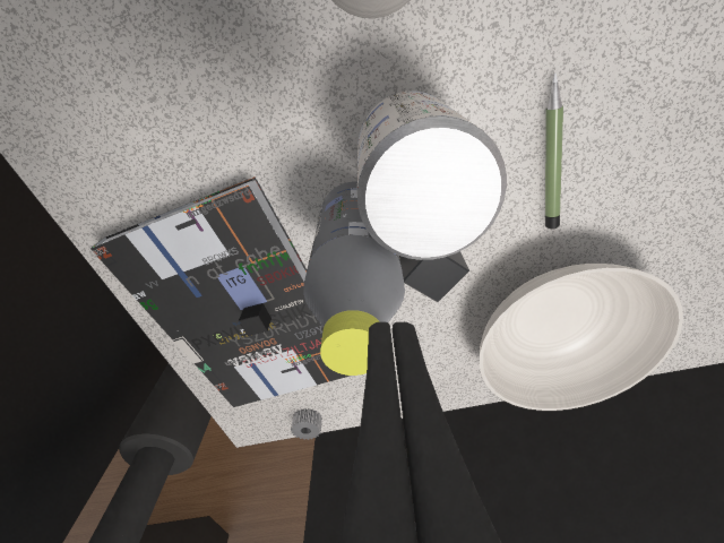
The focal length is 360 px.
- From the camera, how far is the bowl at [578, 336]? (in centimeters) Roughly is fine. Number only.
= 37
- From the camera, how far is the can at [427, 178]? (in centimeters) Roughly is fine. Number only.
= 17
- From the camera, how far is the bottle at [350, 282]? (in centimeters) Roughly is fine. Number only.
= 18
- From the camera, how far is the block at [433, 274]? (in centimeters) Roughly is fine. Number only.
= 28
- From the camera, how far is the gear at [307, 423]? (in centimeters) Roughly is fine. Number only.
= 42
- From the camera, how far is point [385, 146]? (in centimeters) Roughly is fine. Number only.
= 16
